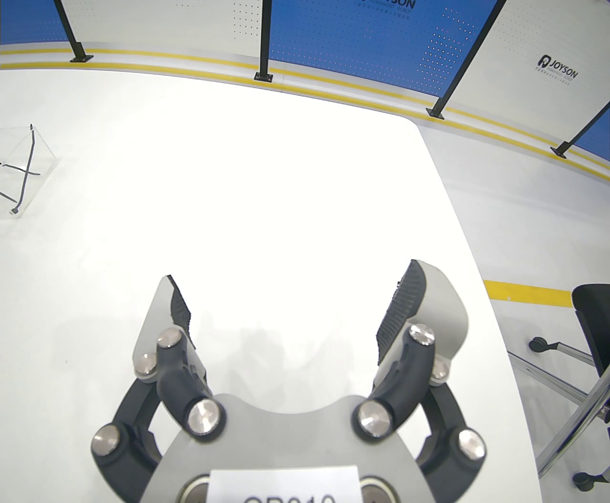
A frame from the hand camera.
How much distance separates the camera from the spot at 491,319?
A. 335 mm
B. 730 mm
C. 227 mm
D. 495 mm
C.

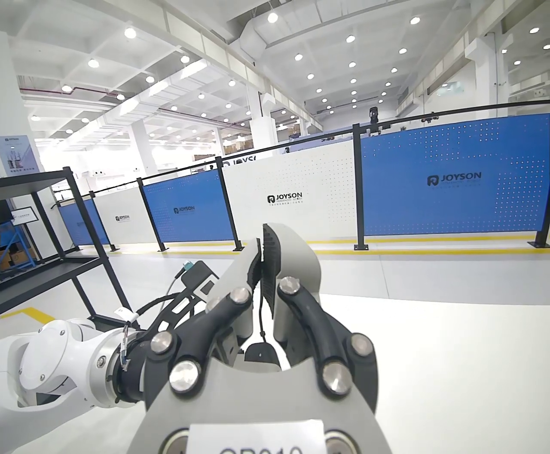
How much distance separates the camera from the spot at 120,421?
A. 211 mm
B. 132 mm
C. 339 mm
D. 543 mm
C.

